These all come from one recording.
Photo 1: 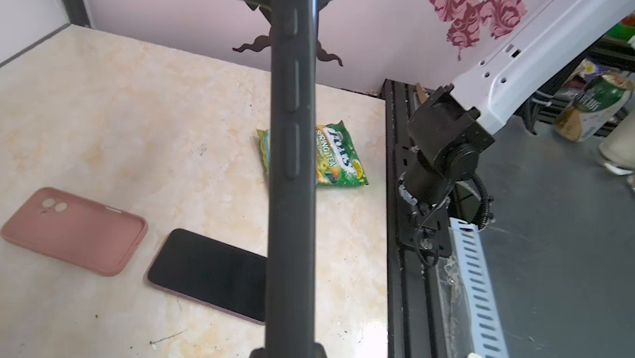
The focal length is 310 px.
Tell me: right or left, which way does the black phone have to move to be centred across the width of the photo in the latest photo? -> Right.
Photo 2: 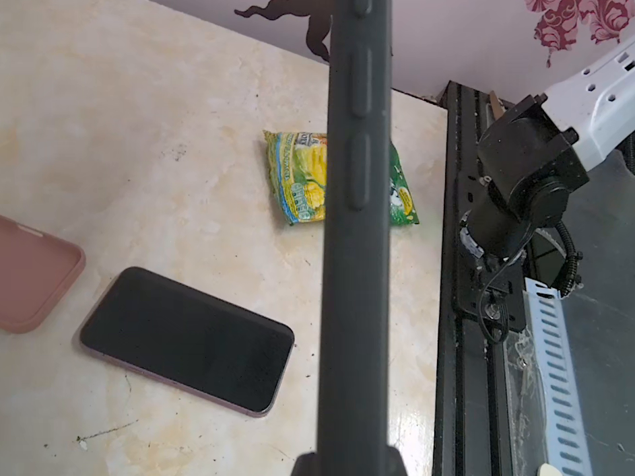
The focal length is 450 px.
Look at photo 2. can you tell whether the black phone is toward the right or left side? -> Left.
